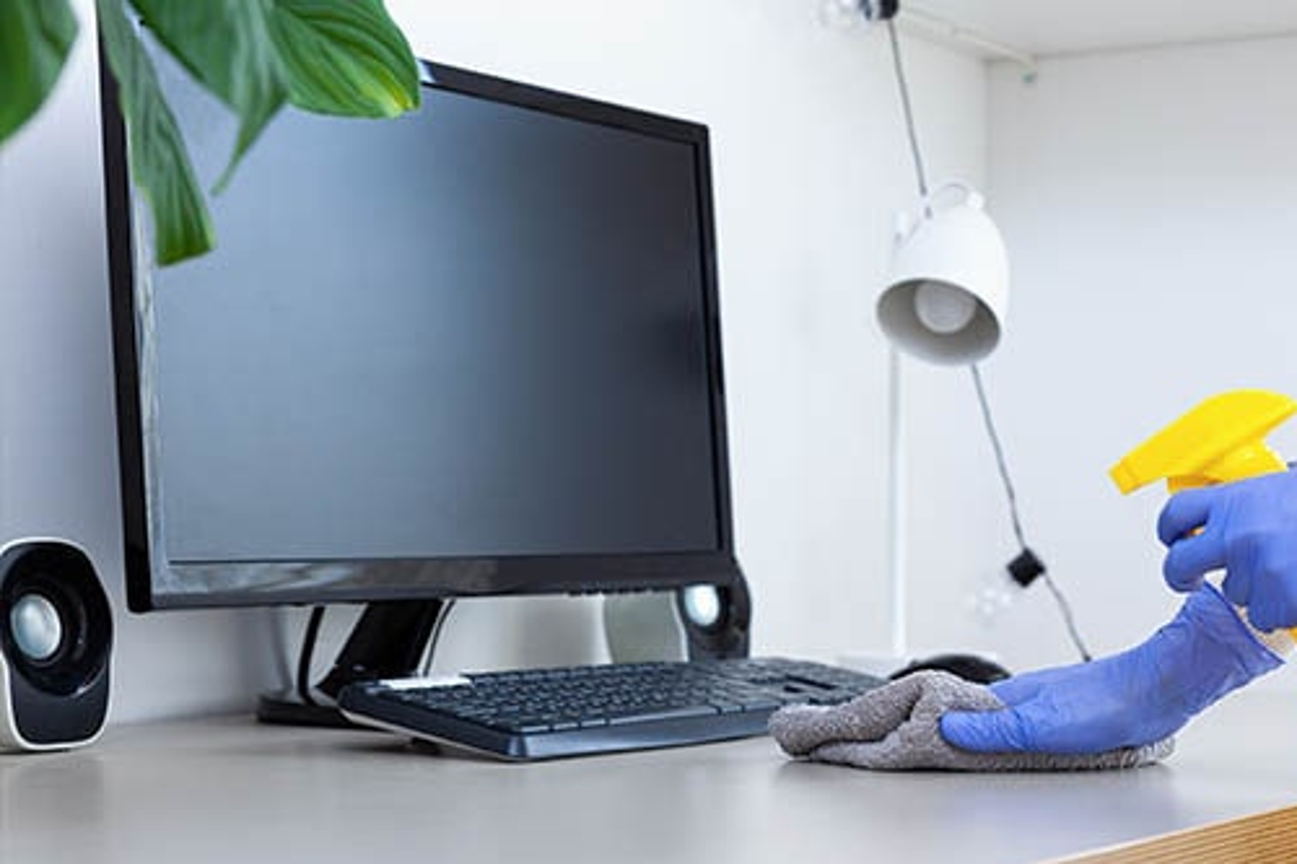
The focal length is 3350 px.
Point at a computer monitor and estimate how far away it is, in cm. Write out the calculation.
Position in the image: (426, 356)
Endpoints: (120, 398), (717, 315)
Apparent size = √((717 − 120)² + (398 − 315)²) = 603 px
Actual size ≈ 39.4 cm
Depth = focal length × actual size ÷ apparent size = 3350 × 39.4 ÷ 603 = 218.9 cm
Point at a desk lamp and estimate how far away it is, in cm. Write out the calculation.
Position in the image: (937, 328)
Endpoints: (891, 649), (958, 182)
Apparent size = √((958 − 891)² + (649 − 182)²) = 472 px
Actual size ≈ 39.3 cm
Depth = focal length × actual size ÷ apparent size = 3350 × 39.3 ÷ 472 = 278.9 cm
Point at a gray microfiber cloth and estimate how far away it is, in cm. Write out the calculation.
Position in the image: (919, 738)
Endpoints: (769, 722), (1168, 753)
Apparent size = √((1168 − 769)² + (753 − 722)²) = 400 px
Actual size ≈ 22.9 cm
Depth = focal length × actual size ÷ apparent size = 3350 × 22.9 ÷ 400 = 191.8 cm
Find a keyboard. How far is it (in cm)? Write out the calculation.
Position in the image: (595, 704)
Endpoints: (346, 714), (880, 683)
Apparent size = √((880 − 346)² + (714 − 683)²) = 535 px
Actual size ≈ 32.1 cm
Depth = focal length × actual size ÷ apparent size = 3350 × 32.1 ÷ 535 = 201.0 cm
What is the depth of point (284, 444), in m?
2.075
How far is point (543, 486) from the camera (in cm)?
226.2
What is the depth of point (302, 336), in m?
2.098
